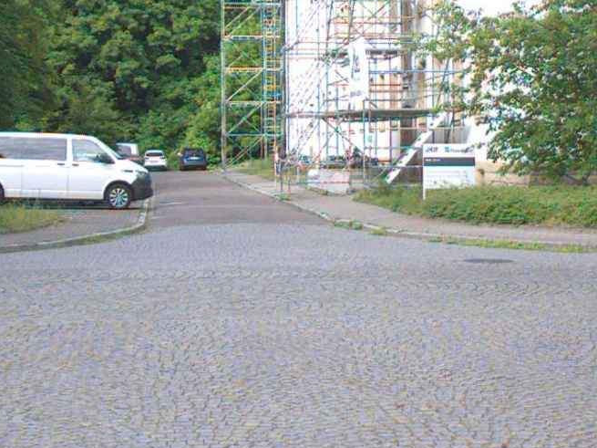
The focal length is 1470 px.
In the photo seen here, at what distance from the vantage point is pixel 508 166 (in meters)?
31.0

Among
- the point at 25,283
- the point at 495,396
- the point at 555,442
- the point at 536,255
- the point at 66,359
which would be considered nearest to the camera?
the point at 555,442

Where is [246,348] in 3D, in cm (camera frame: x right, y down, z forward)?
(-40, 91, 1148)

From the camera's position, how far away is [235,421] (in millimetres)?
8470

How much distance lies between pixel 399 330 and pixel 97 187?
28476mm

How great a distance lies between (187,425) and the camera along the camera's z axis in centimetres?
833

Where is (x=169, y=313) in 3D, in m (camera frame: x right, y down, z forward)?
(-1.19, 0.79, 13.92)

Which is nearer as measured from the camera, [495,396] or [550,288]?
[495,396]

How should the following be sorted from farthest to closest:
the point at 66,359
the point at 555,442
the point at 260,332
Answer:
the point at 260,332 → the point at 66,359 → the point at 555,442

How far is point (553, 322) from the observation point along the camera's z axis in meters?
13.1

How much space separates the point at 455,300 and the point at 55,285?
466 cm

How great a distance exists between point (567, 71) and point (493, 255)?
8188 millimetres

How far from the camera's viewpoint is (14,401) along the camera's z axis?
9301 millimetres

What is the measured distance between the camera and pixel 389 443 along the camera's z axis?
7.83 m

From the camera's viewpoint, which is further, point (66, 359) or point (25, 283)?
point (25, 283)

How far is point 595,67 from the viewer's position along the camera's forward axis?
93.5 feet

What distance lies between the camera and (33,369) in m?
10.6

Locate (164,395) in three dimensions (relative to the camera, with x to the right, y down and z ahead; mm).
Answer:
(-839, 1027, 9415)

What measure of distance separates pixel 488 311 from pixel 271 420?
19.2 ft

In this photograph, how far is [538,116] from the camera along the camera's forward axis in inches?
1208

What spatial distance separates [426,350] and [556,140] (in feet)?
62.3

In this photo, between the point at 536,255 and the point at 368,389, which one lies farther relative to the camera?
the point at 536,255

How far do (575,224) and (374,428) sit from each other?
61.8 ft
